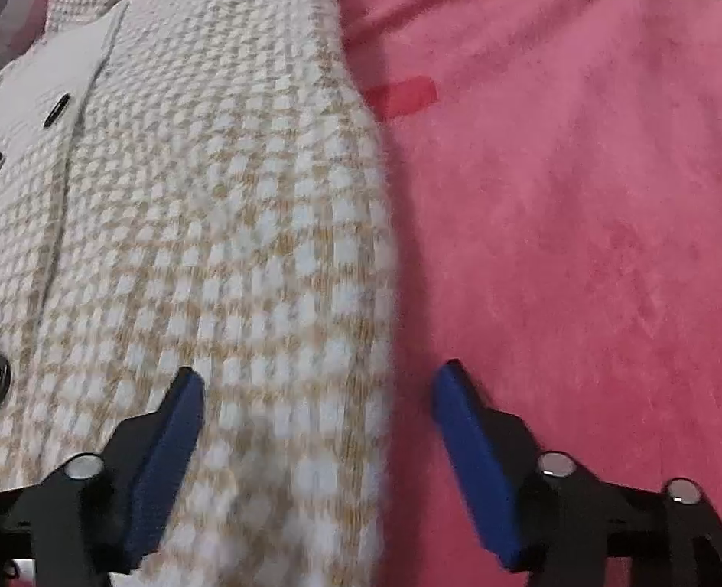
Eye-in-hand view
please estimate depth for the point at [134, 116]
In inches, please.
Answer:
about 7.9 inches
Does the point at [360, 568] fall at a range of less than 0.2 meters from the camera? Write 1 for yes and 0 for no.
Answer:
1
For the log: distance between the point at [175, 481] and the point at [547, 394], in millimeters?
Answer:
about 87 millimeters
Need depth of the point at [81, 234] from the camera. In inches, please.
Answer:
about 7.2 inches
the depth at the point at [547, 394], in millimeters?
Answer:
about 108 millimeters
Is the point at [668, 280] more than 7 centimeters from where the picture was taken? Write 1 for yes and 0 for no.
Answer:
1
